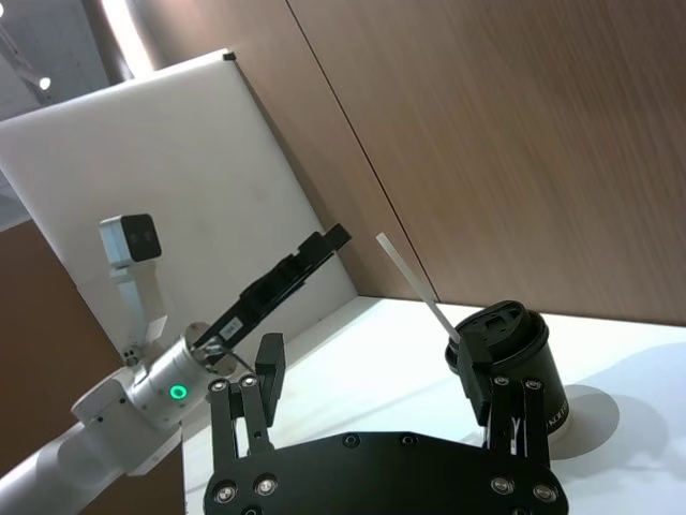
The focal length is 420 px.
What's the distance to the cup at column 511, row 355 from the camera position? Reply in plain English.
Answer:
About 0.328 m from the camera.
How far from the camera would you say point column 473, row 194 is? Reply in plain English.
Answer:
The camera is 0.555 m from point column 473, row 194.
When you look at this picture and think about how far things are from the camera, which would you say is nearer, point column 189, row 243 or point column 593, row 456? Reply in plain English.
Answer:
The closer one is point column 593, row 456.
